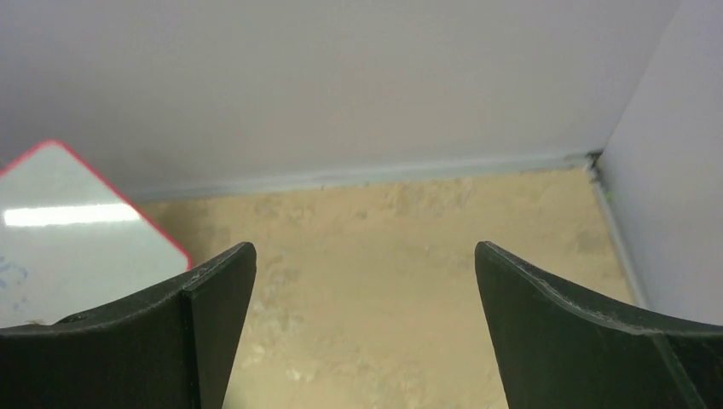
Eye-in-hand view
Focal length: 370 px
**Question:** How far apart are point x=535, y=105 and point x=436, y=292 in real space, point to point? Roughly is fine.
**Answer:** I'd say 13 inches.

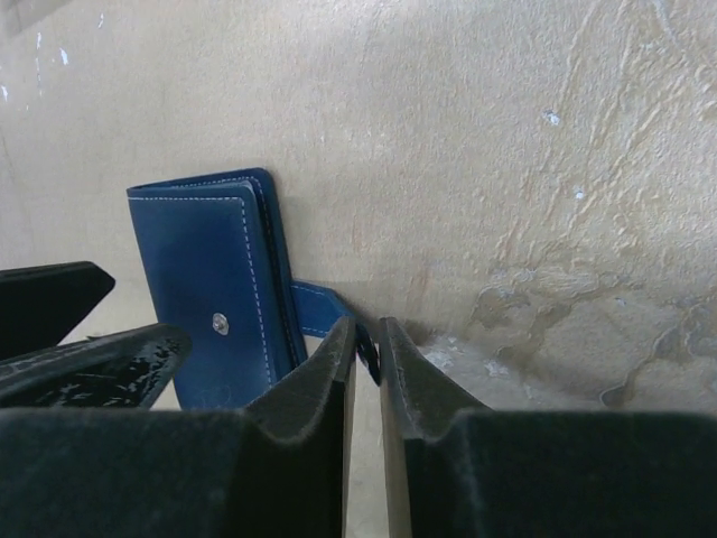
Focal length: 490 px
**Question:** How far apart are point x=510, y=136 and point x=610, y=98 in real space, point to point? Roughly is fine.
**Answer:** I'd say 1 inch.

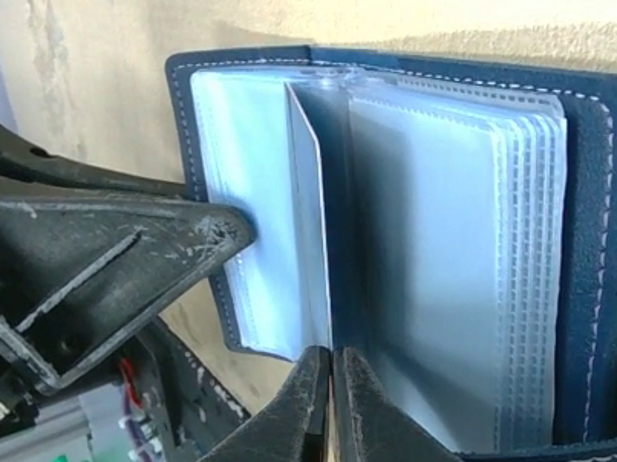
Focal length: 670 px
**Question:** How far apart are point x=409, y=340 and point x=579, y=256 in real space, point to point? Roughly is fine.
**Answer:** I'd say 2 inches.

